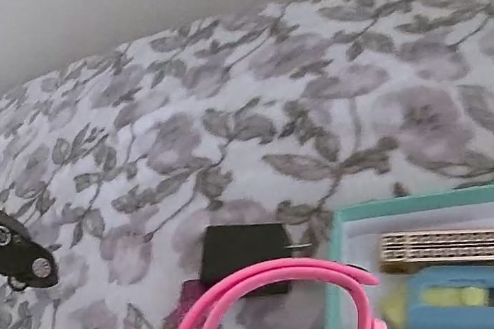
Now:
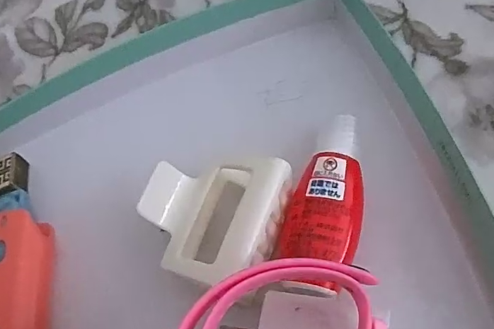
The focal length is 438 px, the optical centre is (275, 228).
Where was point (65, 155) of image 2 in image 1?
out of view
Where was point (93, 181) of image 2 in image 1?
out of view
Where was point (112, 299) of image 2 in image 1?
out of view
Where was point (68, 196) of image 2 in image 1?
out of view
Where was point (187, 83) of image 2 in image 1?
out of view
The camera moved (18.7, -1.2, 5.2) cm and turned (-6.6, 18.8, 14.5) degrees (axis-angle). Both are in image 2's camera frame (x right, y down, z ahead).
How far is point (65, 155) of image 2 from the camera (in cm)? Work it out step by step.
In image 1: out of view, so can't triangulate
Estimated depth ≈ 20.5 cm
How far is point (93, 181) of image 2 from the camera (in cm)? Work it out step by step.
In image 1: out of view, so can't triangulate
Estimated depth ≈ 19.7 cm
